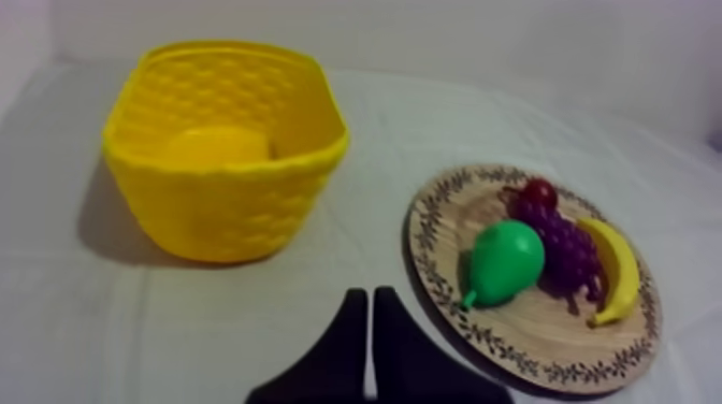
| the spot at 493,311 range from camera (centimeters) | 35.2 |
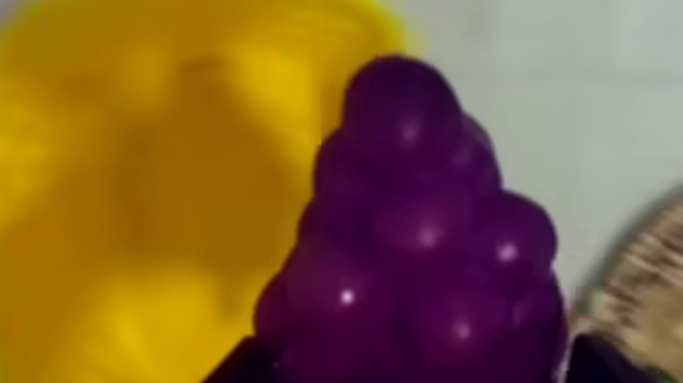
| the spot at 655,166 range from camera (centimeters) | 36.2 |
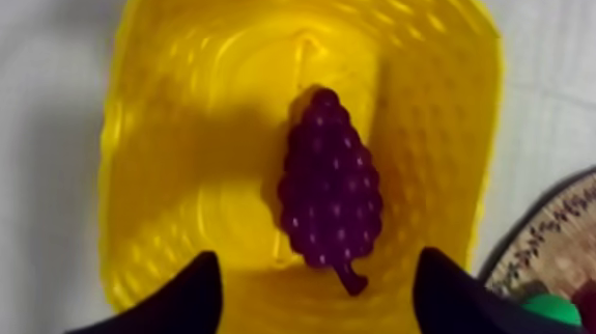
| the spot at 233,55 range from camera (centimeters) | 28.0 |
